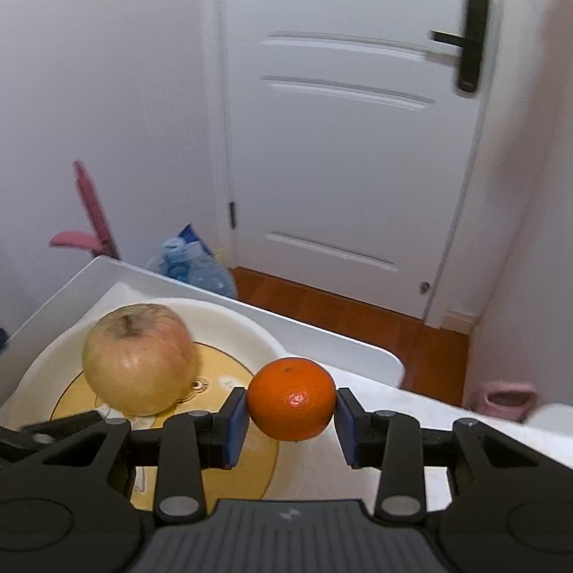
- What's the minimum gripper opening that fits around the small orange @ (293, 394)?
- Looks like 0.031 m.
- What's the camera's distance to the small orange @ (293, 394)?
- It's 0.126 m away.
